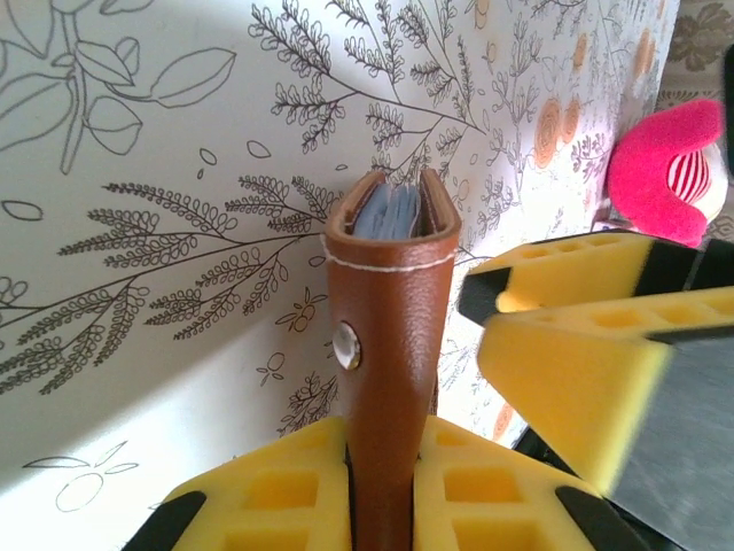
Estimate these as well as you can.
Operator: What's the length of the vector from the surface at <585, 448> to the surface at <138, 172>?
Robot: 0.106 metres
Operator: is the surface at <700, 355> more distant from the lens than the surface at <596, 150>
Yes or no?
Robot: No
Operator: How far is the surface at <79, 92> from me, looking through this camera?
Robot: 0.073 metres
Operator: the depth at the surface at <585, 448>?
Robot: 0.093 metres
